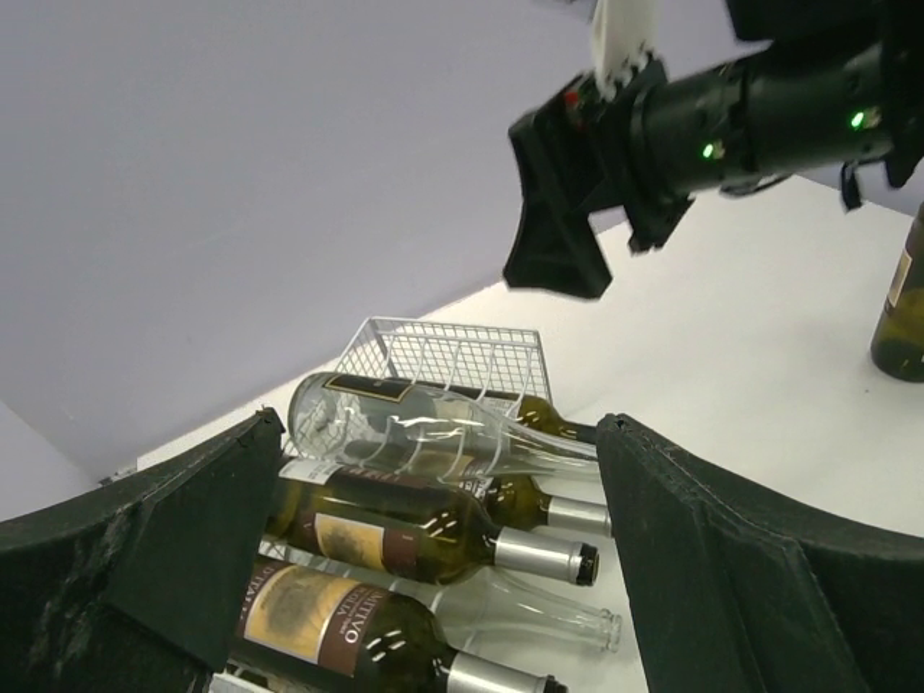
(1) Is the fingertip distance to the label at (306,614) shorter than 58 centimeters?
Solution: yes
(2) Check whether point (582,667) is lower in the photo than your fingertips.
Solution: yes
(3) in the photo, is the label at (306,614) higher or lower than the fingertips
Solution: lower
